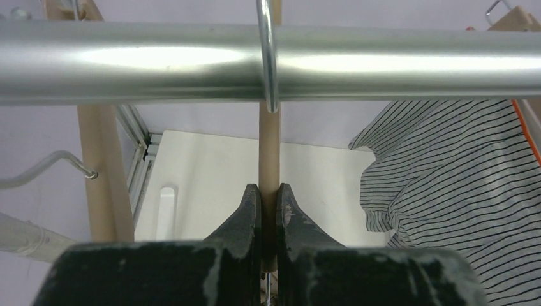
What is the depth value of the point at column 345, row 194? Roughly 64.5 cm.
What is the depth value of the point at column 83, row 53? Roughly 8.8 cm.
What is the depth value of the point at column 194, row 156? Roughly 64.4 cm.
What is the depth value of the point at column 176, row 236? Roughly 55.6 cm.
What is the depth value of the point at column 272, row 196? Roughly 12.4 cm.
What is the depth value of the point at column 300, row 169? Roughly 66.0 cm.
